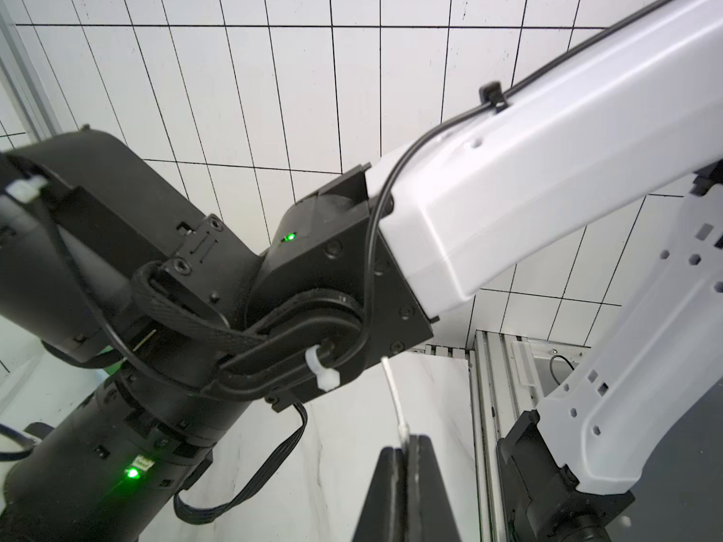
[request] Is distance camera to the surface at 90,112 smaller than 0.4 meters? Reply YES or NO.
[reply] NO
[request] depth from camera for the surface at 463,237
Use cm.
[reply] Approx. 10.5 centimeters
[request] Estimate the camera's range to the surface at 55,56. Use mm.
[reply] Approx. 497 millimeters
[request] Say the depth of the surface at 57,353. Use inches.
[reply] Approx. 4.8 inches
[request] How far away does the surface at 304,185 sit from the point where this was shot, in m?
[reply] Approx. 0.499 meters
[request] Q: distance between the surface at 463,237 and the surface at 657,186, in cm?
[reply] Approx. 7.4 centimeters
